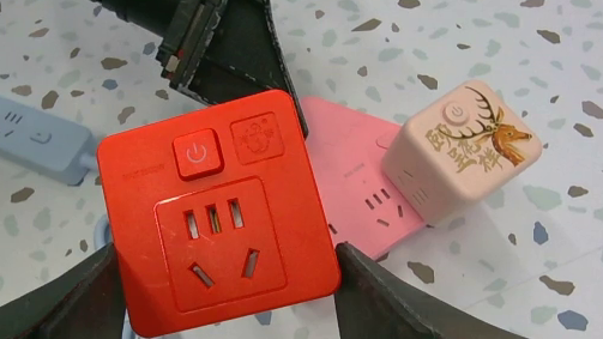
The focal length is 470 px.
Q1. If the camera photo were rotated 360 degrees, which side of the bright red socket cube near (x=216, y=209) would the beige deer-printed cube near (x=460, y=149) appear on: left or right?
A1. right

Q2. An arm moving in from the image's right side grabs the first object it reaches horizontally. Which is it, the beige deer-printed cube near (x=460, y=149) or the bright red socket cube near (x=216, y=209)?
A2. the beige deer-printed cube

